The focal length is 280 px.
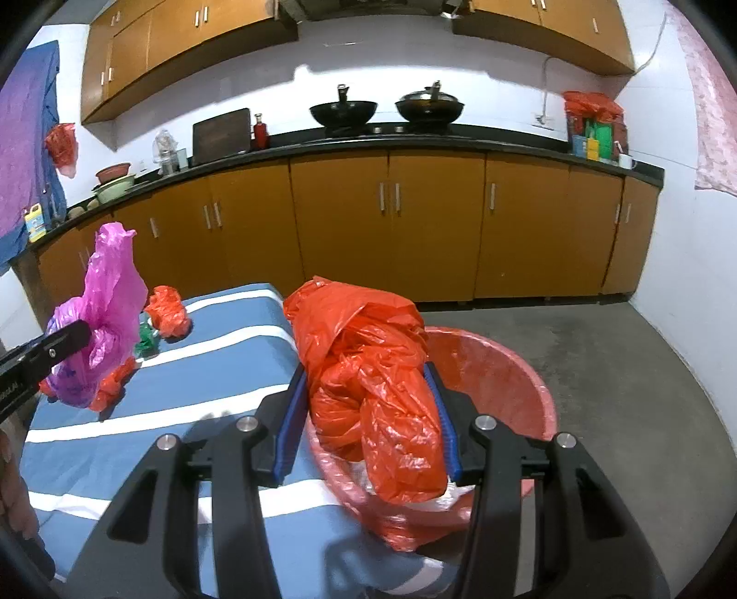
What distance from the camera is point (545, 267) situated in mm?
1110

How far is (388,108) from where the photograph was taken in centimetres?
126.9

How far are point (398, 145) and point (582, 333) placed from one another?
1.146m

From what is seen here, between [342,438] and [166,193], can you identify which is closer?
[342,438]

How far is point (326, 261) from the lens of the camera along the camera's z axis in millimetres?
1167

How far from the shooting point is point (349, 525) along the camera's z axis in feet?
0.600

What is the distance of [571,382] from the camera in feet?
2.674

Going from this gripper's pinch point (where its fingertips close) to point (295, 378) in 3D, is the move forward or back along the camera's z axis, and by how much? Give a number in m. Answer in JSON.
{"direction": "back", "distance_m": 0.027}

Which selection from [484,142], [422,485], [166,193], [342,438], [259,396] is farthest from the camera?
[166,193]

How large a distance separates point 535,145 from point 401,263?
3.773 ft

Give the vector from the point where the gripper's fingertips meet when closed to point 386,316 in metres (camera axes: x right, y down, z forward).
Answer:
(0.007, -0.030, -0.009)

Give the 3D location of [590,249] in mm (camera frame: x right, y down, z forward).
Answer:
(1074, -246, 1031)

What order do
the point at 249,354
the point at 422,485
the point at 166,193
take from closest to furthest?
the point at 422,485 < the point at 249,354 < the point at 166,193

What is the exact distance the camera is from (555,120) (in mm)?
1170

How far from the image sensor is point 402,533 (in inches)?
7.02

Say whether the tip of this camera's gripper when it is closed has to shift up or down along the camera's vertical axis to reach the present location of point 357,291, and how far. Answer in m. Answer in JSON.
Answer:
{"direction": "up", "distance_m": 0.041}

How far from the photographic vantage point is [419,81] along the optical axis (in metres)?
1.173

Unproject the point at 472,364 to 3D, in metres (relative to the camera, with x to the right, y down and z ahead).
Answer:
(0.151, 0.092, 0.378)

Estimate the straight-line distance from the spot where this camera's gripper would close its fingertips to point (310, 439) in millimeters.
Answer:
165

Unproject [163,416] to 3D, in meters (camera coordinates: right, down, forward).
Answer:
(-0.253, 0.144, 0.262)

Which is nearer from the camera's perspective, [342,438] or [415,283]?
[342,438]

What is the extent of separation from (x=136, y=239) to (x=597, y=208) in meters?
2.316

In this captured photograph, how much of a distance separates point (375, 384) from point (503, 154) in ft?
3.643

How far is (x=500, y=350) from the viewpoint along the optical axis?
0.347m

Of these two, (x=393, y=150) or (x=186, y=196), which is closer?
(x=393, y=150)

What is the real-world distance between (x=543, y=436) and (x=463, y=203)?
3.131 feet

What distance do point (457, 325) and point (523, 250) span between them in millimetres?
443
